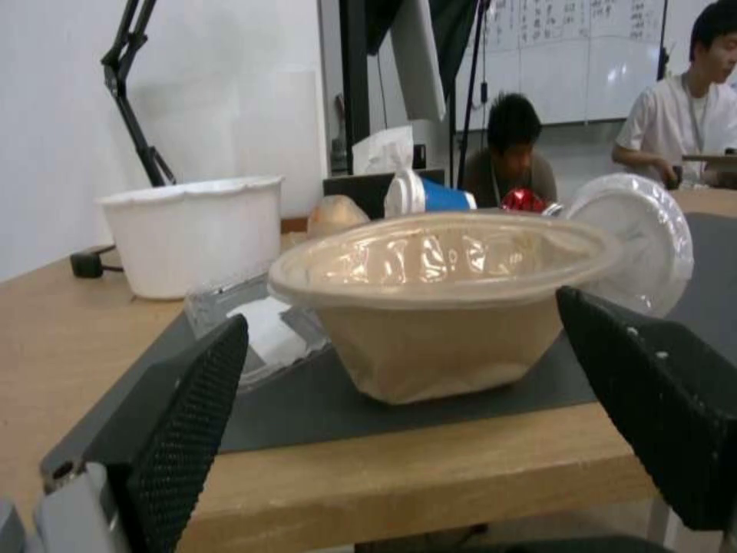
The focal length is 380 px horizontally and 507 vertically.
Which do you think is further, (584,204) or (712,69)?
(712,69)

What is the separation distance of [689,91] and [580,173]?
4.198 feet

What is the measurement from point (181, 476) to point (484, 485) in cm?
13.4

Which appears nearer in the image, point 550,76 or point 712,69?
point 712,69

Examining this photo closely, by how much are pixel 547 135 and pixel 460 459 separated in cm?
315.6

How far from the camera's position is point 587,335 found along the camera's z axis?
0.099m

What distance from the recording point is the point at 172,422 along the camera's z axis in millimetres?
81

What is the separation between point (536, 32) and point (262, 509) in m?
2.841

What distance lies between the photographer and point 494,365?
8.11 inches

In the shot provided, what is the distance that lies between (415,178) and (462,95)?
2206mm

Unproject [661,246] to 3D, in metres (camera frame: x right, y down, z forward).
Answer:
(0.185, -0.018, 0.237)

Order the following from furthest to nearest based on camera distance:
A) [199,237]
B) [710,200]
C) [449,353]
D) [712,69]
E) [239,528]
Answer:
1. [712,69]
2. [710,200]
3. [199,237]
4. [449,353]
5. [239,528]

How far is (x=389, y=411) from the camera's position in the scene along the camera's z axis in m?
0.217

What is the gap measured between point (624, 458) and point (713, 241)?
43.0cm

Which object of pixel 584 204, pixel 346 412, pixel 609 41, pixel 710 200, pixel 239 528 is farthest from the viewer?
pixel 609 41

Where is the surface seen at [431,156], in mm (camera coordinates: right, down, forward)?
(446, -714, 2806)

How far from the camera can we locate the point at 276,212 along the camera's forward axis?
0.482m

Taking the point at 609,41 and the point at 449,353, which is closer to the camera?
the point at 449,353

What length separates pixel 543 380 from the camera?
0.762ft

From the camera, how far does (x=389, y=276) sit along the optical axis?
0.274 metres

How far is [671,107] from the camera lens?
5.791ft

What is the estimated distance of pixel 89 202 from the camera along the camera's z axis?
752 millimetres

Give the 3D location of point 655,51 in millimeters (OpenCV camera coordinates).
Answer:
(1915, -1182, 2507)
